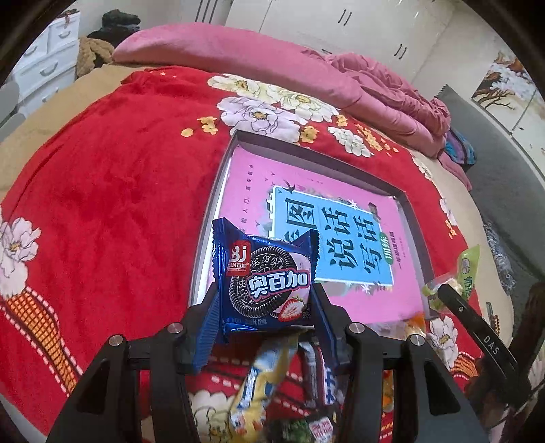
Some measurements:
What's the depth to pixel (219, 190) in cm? 21.4 centimeters.
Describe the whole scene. A black gripper holds a blue snack packet over a bed with a red floral cover, where a pink board with a blue printed panel lies. More colorful packets sit near the bottom, and a second gripper on the right holds a green and clear packet. A folded pink blanket lies across the far end of the bed, with white cabinets behind it.
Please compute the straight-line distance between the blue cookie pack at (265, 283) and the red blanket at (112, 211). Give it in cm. 17.2 centimeters.
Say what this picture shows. A robotic gripper holds a blue snack packet above a pink board with a dark rim on a red floral bed cover.
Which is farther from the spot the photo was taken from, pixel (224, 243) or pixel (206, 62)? Pixel (206, 62).
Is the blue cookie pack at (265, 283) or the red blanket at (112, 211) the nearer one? The blue cookie pack.
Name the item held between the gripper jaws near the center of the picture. It is a shiny dark blue snack packet with white Chinese lettering and a picture of round dark cookies.
